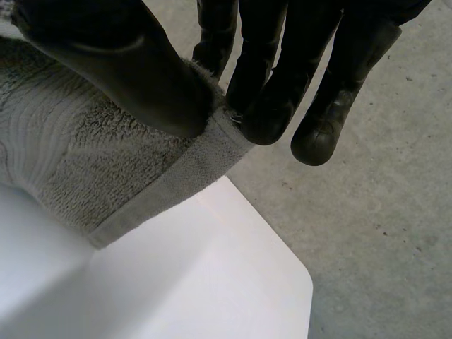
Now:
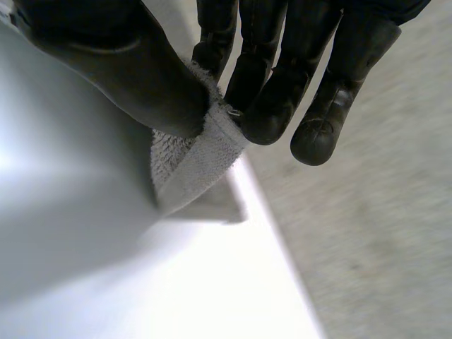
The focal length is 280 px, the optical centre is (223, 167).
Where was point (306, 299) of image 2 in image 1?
[260, 216]
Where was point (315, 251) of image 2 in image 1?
[256, 182]
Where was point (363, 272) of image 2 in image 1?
[289, 186]
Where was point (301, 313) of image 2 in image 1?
[257, 225]
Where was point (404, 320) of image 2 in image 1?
[321, 207]
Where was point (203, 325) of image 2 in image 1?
[182, 239]
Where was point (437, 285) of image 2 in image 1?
[332, 178]
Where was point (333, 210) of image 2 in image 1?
[259, 151]
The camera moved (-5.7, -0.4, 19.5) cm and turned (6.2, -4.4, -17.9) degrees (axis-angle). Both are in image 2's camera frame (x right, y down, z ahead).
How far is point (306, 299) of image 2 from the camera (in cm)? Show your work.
Same point in image 1: (260, 216)
Lens distortion: small
With the camera's turn undone = (260, 216) rotated by (-6.2, 4.4, 17.9) degrees = (261, 261)
Shift in x = 261 - 306 = -45 px
Pixels from centre = 261 - 223 = 38 px
Depth = (focal length · move right - pixels from centre · move ahead) / shift = (280 · (-5.7) - 38 · 19.5) / (-45) = (-1596 - 741) / (-45) = -2337 / (-45) = 51.9 cm
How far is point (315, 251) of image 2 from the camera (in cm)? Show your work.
Same point in image 1: (256, 182)
Lens distortion: small
With the camera's turn undone = (256, 182) rotated by (-6.2, 4.4, 17.9) degrees = (267, 226)
Shift in x = 267 - 315 = -48 px
Pixels from centre = 267 - 223 = 44 px
Depth = (focal length · move right - pixels from centre · move ahead) / shift = (280 · (-5.7) - 44 · 19.5) / (-48) = (-1596 - 858) / (-48) = -2454 / (-48) = 51.1 cm
